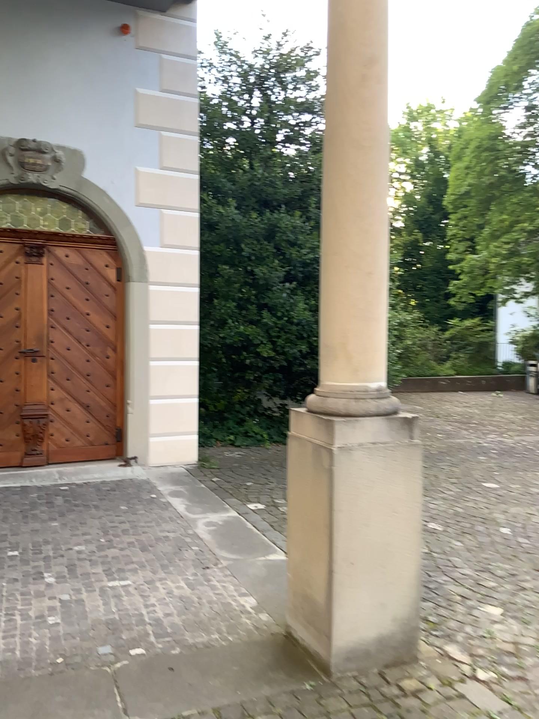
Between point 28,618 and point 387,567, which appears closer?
point 387,567

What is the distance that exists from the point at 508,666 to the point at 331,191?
6.78ft

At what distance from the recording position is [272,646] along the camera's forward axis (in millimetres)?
2531

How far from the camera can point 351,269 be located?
2.33m

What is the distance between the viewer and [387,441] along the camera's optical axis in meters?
2.27

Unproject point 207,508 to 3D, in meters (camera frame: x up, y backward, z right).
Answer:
(-1.19, -4.53, -0.46)

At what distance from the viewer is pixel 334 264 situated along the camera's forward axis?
2373 millimetres

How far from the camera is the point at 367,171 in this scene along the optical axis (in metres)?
2.32

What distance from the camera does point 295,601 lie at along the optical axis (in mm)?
2875

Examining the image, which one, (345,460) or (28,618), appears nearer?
(345,460)

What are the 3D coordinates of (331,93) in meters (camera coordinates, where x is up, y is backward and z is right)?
(1.07, -2.48, 0.26)

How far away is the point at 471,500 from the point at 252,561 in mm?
2175

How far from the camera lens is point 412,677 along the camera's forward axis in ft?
7.54

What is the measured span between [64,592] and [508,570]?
8.15 feet

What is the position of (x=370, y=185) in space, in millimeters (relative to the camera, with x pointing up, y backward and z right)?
(642, -2307, 395)

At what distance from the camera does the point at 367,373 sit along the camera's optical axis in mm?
2348

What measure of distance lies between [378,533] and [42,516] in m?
2.80

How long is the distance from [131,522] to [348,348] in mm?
2455

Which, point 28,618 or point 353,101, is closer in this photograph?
point 353,101

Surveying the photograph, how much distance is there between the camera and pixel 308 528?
2.52 metres

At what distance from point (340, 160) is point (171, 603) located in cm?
220
